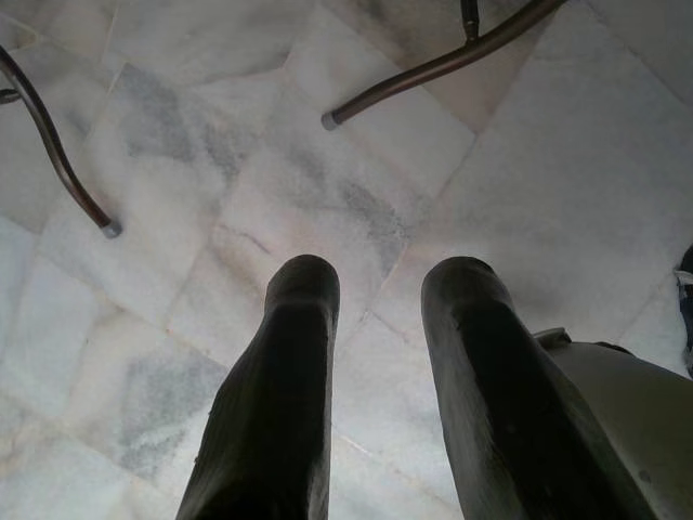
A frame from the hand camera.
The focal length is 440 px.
In the depth comparison of the point at [78, 450] and the point at [496, 146], the closer one is the point at [496, 146].
The point at [149, 103] appears at a camera distance of 28.0 in.
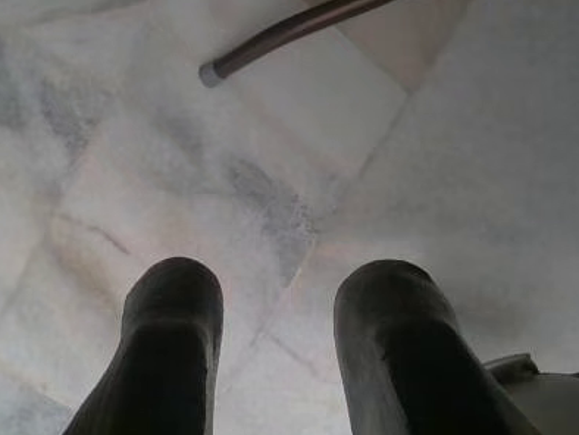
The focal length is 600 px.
The point at [227, 166] appears at a camera distance of 26.2 in.
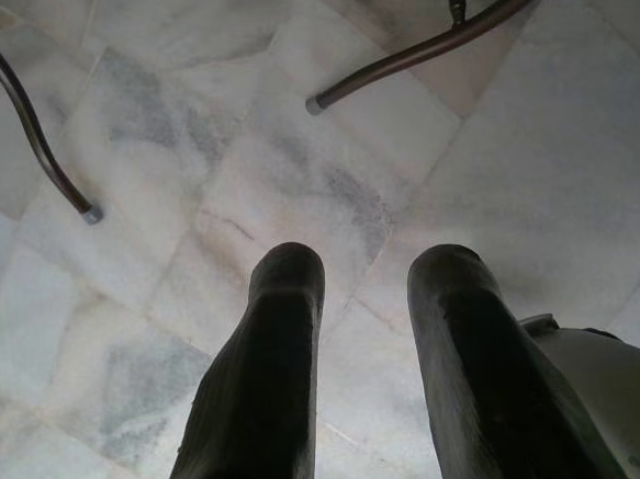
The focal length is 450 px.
The point at [153, 48] appears at a camera distance of 28.1 in.
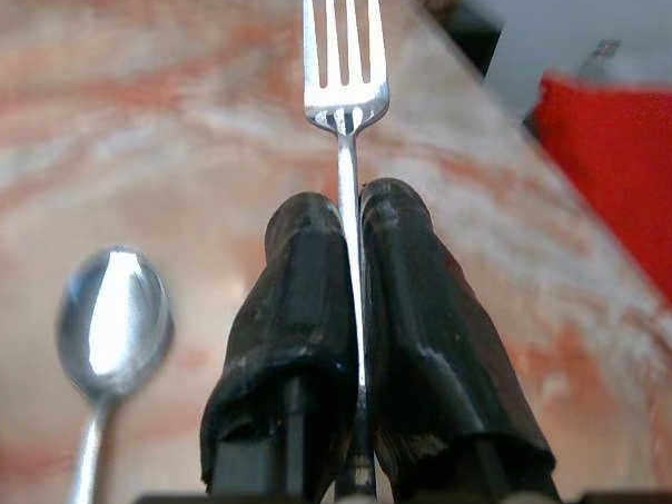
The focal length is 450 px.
The point at [471, 194] appears at a camera distance of 11.3 in.
